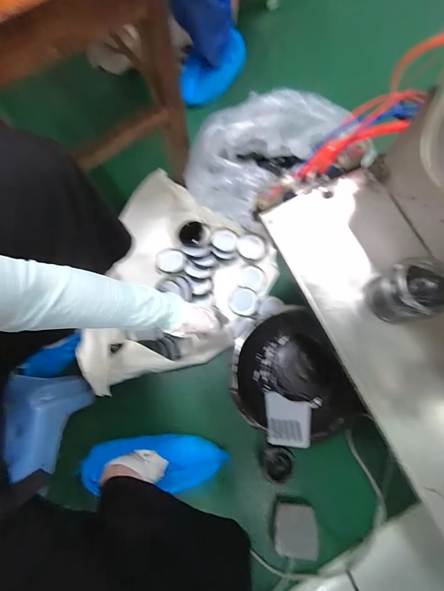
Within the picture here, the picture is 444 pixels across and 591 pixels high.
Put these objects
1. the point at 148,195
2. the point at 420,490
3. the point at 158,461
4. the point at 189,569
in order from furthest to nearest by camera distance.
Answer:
the point at 148,195
the point at 158,461
the point at 189,569
the point at 420,490

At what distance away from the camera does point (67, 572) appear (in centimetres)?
34.9

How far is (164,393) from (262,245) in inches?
16.08

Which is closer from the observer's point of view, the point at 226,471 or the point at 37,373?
the point at 37,373

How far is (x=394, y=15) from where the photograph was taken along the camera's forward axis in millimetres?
1159

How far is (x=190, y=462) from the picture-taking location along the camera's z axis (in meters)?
0.561

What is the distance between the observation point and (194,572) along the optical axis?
35.8cm

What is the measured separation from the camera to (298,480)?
0.601 meters

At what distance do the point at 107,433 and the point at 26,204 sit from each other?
48.0 centimetres

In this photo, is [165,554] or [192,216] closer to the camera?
[165,554]

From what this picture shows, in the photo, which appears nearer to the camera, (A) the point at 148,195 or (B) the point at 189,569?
(B) the point at 189,569

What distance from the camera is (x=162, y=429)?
66.2 cm

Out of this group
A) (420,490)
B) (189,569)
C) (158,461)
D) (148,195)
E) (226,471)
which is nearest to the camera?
(420,490)

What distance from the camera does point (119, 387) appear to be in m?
0.679

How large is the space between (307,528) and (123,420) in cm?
41.7

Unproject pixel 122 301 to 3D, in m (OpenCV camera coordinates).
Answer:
(-0.121, 0.007, 0.366)

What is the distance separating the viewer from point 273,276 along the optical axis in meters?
0.698

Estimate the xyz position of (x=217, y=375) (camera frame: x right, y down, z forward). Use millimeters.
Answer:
(-11, 187, 707)

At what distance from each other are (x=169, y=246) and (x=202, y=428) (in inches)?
16.61

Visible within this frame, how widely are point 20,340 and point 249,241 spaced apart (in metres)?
0.495

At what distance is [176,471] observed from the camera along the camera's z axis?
545 mm

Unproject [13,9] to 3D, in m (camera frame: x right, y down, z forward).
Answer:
(-0.191, -0.262, 0.277)

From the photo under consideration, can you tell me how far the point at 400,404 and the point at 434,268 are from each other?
28.4 centimetres
